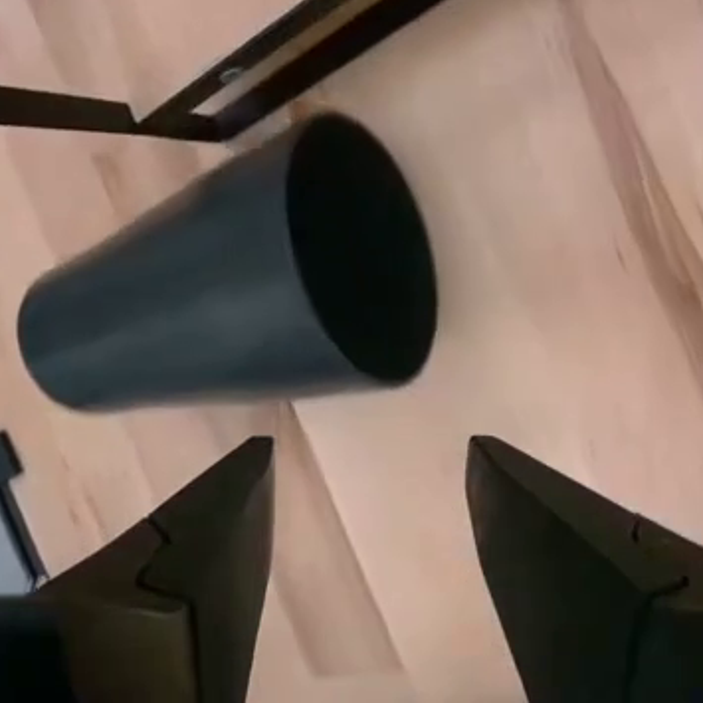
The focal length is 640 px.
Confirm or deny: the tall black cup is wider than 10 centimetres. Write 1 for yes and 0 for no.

0

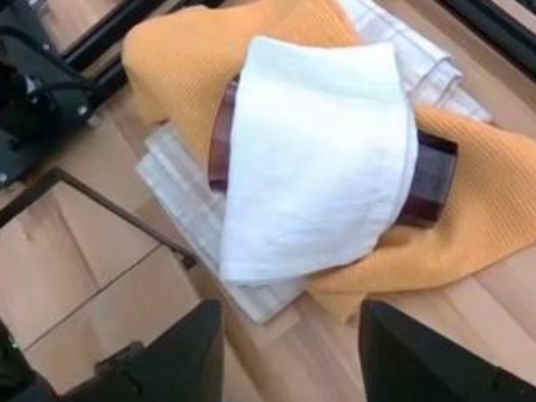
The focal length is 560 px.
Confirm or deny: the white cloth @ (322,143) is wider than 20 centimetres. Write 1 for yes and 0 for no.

0

